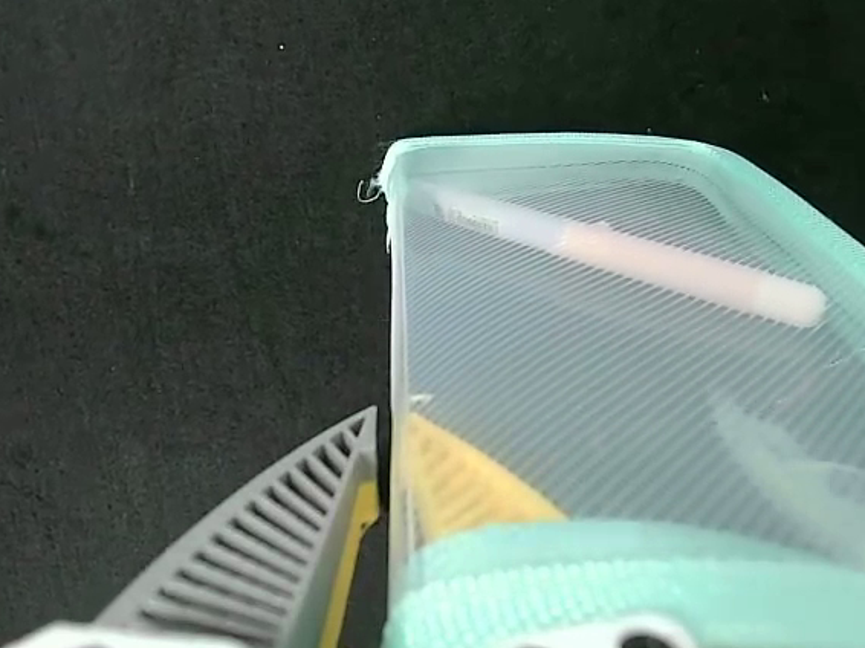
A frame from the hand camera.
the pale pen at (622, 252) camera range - 7.5 in.
